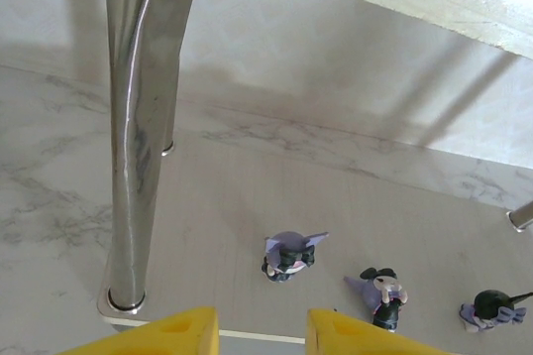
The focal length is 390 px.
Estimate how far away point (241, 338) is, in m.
0.377
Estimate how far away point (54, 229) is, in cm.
37.6
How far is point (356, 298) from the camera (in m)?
0.365
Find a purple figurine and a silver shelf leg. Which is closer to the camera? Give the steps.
Purple figurine: pixel (288, 249), depth ≈ 30.5 cm
Silver shelf leg: pixel (148, 1), depth ≈ 9.8 cm
Compare the depths: 9.8 < 30.5
Answer: silver shelf leg
